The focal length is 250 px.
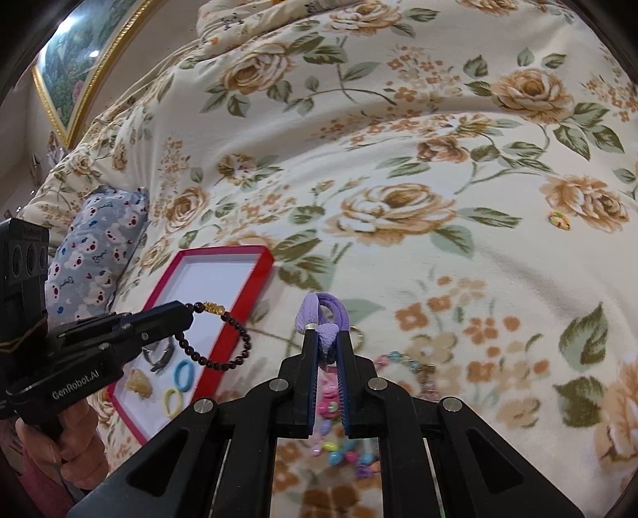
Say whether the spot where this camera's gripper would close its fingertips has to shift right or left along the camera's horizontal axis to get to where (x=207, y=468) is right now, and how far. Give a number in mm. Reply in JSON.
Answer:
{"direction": "left", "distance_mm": 34}

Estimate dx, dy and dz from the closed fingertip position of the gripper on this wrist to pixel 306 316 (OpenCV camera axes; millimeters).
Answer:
(-11, -11, 11)

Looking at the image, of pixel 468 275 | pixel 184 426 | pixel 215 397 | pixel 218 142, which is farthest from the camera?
pixel 218 142

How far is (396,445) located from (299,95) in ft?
1.77

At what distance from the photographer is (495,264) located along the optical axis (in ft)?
0.59

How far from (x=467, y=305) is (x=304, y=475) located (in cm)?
18.0

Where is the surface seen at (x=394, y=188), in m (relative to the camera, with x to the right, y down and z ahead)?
(0.094, -0.112, 0.300)

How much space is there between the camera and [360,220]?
28.9 centimetres

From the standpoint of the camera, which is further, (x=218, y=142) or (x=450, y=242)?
(x=218, y=142)

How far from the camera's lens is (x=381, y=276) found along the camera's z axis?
0.749 ft

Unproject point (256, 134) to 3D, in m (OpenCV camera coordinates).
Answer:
(-0.146, -0.302, 0.461)

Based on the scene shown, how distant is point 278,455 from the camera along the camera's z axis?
14.9cm

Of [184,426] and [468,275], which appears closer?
[184,426]

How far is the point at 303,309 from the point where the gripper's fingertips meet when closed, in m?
0.03

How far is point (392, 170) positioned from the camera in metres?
0.33

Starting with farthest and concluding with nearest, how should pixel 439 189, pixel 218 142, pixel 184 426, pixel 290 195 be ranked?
pixel 218 142 > pixel 290 195 > pixel 439 189 > pixel 184 426

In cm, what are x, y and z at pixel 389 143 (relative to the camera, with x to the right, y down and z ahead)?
(11.5, -22.5, 37.1)

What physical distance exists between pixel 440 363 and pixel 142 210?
887 mm

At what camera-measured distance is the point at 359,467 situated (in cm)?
12.1

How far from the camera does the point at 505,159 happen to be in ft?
0.83

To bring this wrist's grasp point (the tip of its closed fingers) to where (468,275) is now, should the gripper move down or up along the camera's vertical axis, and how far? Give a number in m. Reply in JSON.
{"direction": "up", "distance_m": 0.034}

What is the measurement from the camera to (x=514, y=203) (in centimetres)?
20.7

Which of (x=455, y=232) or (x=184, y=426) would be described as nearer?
(x=184, y=426)

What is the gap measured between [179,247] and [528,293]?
0.61 m

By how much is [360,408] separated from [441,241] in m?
0.20

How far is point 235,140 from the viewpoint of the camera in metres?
0.47

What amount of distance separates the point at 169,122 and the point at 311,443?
0.72 metres
